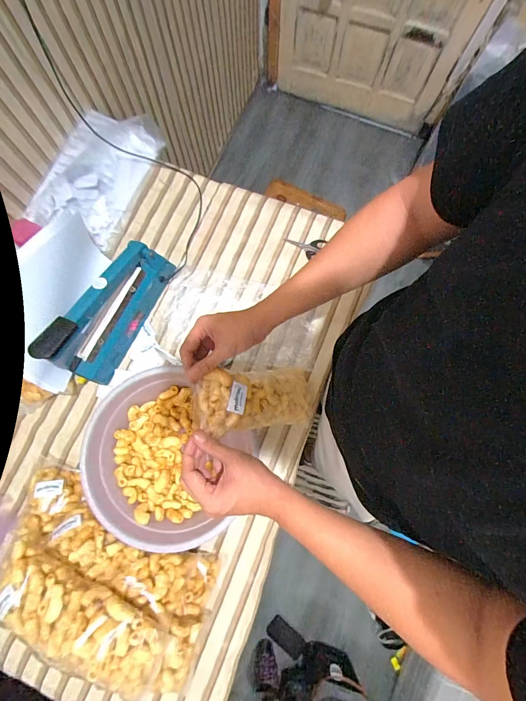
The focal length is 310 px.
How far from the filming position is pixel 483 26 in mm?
1314

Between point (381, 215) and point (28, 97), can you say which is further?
point (28, 97)

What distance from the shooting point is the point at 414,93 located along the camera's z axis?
5.282ft

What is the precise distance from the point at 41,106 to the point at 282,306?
0.733m

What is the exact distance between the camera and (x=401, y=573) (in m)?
0.329

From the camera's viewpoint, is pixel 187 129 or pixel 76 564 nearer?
pixel 76 564

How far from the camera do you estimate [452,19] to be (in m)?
1.341

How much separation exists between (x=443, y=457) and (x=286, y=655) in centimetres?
136.4

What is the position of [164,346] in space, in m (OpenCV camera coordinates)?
(-0.216, -0.009, 0.688)

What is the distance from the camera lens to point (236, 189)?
758 millimetres

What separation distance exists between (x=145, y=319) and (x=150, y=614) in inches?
20.83

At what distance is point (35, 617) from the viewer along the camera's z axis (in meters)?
0.431

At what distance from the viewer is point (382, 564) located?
33.9cm

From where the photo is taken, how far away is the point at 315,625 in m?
1.311

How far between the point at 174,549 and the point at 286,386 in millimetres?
331

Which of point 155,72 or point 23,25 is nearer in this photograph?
point 23,25

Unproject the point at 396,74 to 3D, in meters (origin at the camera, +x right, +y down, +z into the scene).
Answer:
(0.668, -1.384, 1.571)

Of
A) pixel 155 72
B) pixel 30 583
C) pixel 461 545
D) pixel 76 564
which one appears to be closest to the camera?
pixel 461 545

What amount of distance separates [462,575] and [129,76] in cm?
129.2

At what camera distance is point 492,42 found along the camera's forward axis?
1.312m

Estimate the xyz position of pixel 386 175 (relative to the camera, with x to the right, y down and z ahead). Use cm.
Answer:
(70.5, -99.8, 178.7)

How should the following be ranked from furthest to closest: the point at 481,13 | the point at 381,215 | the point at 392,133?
the point at 392,133, the point at 481,13, the point at 381,215

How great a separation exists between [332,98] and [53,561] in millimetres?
2241
